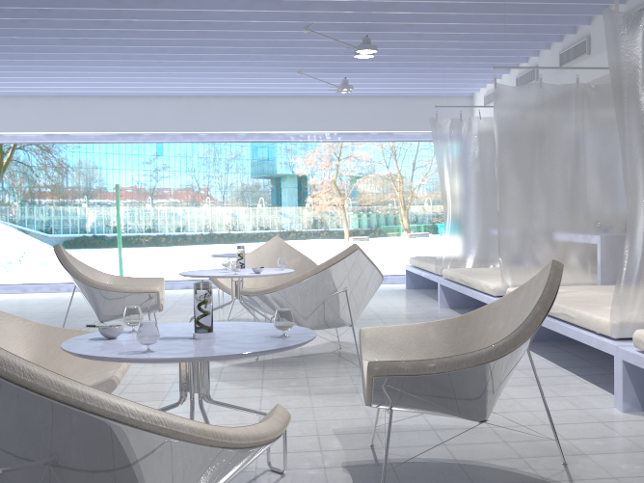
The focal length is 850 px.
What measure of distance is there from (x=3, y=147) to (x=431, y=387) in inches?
438

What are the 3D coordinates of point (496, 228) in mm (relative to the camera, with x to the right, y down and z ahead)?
(1730, -124, 8361)

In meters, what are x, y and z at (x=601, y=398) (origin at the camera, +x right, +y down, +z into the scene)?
(1.39, 0.78, 4.17)

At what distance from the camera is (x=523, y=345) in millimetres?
2753

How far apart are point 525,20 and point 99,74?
4.81m

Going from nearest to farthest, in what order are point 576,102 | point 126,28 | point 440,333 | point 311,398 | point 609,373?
point 440,333, point 311,398, point 609,373, point 576,102, point 126,28

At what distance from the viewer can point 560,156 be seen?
612 centimetres

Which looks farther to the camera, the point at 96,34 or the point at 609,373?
the point at 96,34

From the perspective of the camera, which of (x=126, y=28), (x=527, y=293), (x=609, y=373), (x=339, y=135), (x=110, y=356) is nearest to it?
(x=110, y=356)

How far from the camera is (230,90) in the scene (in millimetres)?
10555

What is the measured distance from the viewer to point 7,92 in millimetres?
10758

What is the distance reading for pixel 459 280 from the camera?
740 cm

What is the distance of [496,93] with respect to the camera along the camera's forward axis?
19.9 ft

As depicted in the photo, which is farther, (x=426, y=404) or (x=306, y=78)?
(x=306, y=78)

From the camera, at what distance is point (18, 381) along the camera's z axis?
4.99 feet

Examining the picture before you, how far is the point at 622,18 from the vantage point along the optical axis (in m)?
3.86

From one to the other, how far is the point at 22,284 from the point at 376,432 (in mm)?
8393

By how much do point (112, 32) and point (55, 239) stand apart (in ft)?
19.4

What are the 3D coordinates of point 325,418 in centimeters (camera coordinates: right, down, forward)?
(2, 81, 392)

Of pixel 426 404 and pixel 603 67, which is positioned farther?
pixel 603 67

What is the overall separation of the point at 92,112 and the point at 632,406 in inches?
336

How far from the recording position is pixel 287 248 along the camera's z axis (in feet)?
24.5

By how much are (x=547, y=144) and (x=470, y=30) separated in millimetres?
1562
